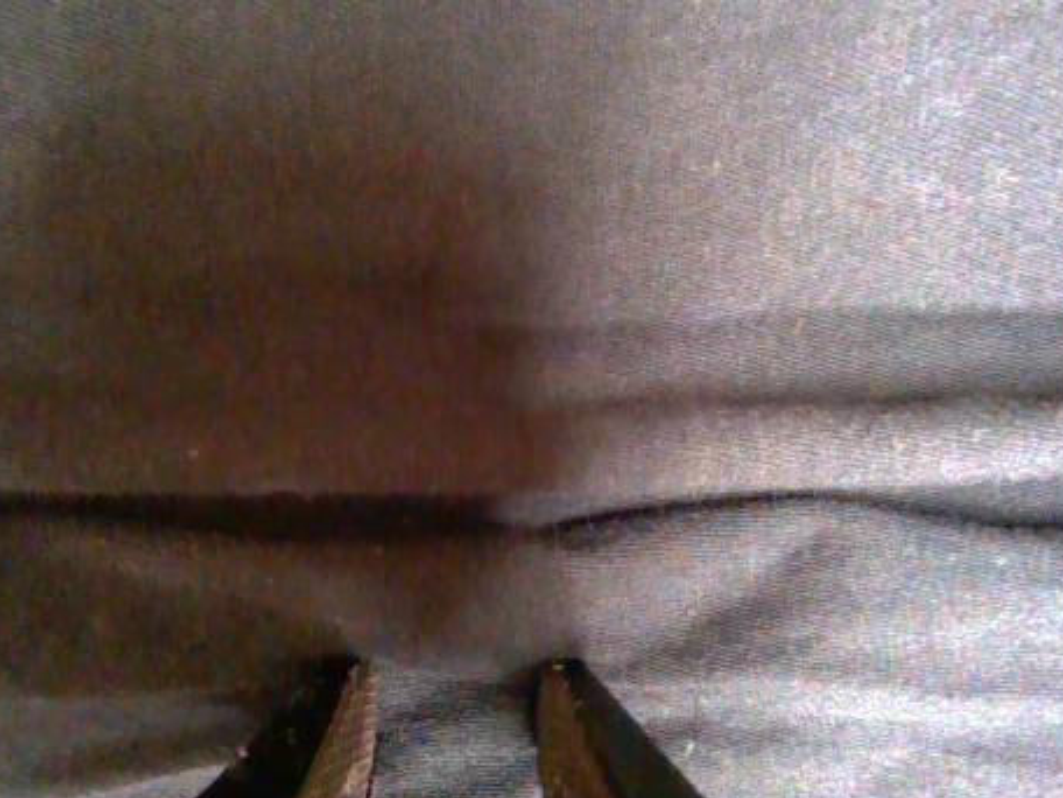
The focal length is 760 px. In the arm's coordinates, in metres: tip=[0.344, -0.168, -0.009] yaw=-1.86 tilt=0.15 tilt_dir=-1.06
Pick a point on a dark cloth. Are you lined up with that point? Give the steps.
Dark cloth: pixel (460, 421)
Spot straight below the gripper: (453, 687)
Error right in the picture ≈ 0.000 m
Error up in the picture ≈ 0.035 m
Picture right, in the arm's axes = (cos(yaw), sin(yaw)) = (cos(-1.86), sin(-1.86)) = (-0.285, -0.958)
Picture up, in the arm's axes = (-sin(yaw), cos(yaw)) = (0.958, -0.285)
Move = error right · picture right + error up · picture up = 0.000 · (-0.285, -0.958) + 0.035 · (0.958, -0.285) = (0.034, -0.010) m
New position = tip + move = (0.344, -0.168) + (0.034, -0.010) = (0.378, -0.178) m
Distance to move = √(0.034² + (-0.010)²) = 0.035 m
Lined up (within 0.02 m)? 0.035 ≥ 0.02, so no
